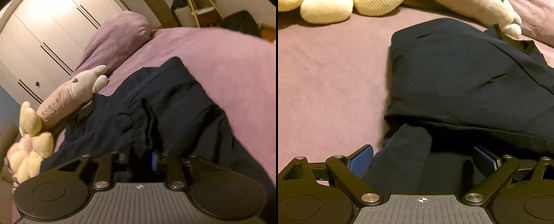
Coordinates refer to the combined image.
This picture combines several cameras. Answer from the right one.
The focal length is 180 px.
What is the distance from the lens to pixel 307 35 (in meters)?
0.30

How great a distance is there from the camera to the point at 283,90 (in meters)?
0.19

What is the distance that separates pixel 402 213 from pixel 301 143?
0.15m

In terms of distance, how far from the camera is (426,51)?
0.20 metres

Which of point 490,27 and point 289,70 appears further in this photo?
point 490,27

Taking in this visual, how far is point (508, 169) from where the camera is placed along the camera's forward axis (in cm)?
7.9

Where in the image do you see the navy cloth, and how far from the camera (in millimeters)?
[402,156], 131 millimeters

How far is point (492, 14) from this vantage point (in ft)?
1.51

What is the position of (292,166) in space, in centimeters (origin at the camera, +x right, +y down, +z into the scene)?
(-7.0, 3.1, 7.8)

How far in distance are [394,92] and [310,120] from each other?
10.3cm

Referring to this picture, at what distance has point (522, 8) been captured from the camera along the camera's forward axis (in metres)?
0.52

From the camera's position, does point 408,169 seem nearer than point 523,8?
Yes

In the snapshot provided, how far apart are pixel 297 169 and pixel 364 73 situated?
0.19m

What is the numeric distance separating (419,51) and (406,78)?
0.142ft

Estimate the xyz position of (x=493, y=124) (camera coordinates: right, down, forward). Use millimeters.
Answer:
(65, 11, 139)

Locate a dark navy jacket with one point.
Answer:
[480,81]

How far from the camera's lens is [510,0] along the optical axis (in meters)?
0.53

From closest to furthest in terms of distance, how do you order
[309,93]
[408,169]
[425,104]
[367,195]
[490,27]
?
1. [367,195]
2. [408,169]
3. [425,104]
4. [309,93]
5. [490,27]

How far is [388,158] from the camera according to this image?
0.13 meters

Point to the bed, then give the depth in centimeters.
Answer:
[304,81], 21.4 centimeters
